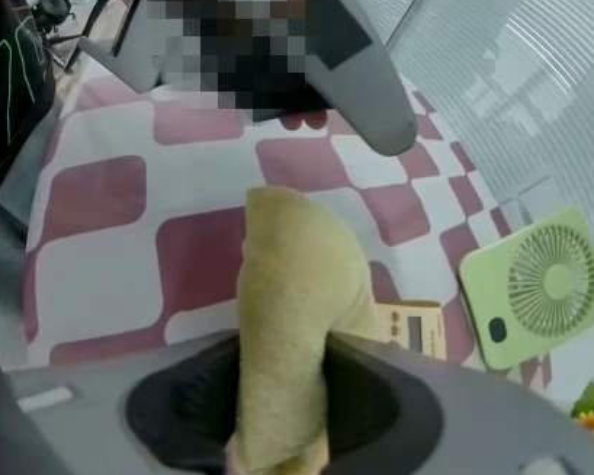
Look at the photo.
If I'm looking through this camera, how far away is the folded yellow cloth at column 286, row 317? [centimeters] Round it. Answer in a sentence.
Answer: I'd estimate 9 centimetres.
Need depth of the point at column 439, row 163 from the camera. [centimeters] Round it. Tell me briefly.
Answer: Around 29 centimetres.
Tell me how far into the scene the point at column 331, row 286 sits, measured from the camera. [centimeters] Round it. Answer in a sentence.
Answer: The depth is 10 centimetres.
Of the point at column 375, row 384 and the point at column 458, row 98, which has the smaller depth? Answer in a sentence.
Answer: The point at column 375, row 384 is closer to the camera.
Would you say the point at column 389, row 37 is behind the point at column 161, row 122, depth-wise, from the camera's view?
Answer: Yes.
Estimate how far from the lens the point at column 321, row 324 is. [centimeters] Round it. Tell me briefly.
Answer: Somewhere near 10 centimetres.
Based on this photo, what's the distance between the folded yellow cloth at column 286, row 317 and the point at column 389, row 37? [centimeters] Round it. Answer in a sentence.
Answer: It comes to 124 centimetres.
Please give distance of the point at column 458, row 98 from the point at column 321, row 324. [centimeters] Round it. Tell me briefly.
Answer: 92 centimetres or so.
